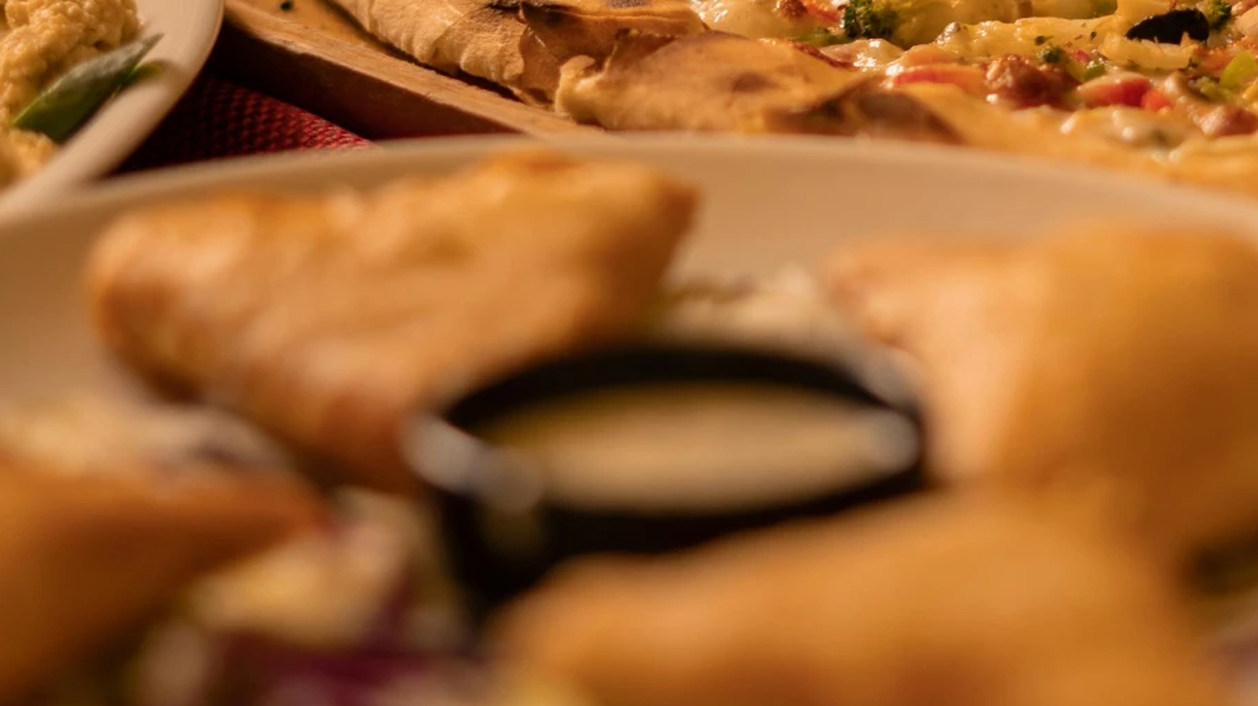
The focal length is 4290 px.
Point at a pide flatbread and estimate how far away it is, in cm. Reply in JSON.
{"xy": [1070, 21], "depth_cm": 71.4}
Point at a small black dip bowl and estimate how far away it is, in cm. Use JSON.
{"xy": [571, 522], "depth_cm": 51.1}
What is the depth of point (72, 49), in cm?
68.3
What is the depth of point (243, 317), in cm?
56.3
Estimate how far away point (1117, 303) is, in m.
0.54
